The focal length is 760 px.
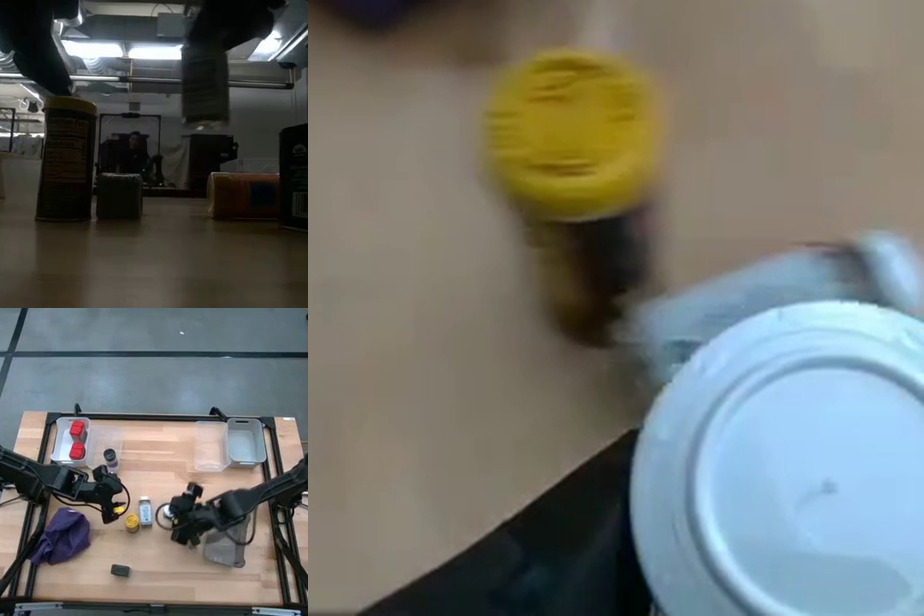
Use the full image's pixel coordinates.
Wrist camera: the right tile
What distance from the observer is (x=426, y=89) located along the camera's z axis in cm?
36.4

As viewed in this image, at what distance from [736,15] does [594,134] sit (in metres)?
0.200

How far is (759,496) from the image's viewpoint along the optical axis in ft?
0.265

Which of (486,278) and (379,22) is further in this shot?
(379,22)

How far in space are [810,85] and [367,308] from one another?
220 millimetres

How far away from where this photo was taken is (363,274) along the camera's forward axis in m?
0.327

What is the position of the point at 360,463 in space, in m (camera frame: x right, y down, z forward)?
(-0.092, 0.058, 0.296)

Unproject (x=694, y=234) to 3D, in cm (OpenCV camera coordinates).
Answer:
(3.5, -3.1, 32.2)

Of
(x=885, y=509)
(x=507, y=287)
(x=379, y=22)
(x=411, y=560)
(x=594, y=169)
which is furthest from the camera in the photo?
(x=379, y=22)

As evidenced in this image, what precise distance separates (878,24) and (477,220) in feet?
0.714

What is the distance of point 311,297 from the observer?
12.79 inches

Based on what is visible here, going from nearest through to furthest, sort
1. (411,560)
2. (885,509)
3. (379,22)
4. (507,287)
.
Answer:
1. (885,509)
2. (411,560)
3. (507,287)
4. (379,22)

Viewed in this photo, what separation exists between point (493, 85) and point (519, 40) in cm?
3.0

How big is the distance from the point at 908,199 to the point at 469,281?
192mm

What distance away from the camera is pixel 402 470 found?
0.292 meters

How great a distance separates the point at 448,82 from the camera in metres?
0.365

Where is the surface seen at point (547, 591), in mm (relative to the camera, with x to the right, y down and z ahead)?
(-5, 23, 63)

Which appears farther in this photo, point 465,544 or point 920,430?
point 465,544

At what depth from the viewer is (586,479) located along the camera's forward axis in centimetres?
8.7

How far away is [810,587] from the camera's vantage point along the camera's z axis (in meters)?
0.077

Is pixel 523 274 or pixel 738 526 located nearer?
pixel 738 526

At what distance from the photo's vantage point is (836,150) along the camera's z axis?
13.13 inches
